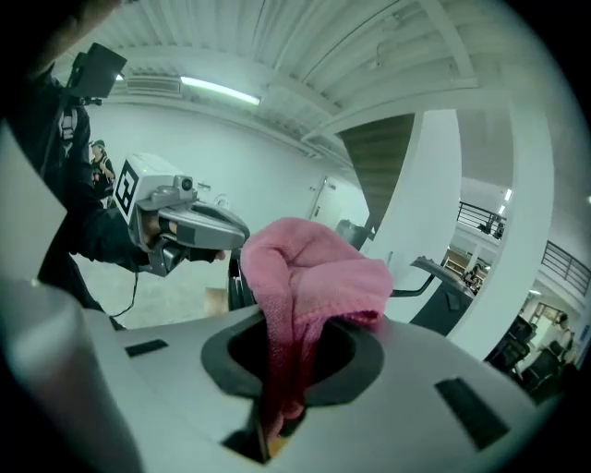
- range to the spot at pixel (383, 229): 1.10 m.
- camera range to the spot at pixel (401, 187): 0.99 m.
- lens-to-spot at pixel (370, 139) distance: 1.74 m.
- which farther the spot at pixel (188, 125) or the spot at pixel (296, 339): The spot at pixel (188, 125).
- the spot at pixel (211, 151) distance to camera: 2.49 m.
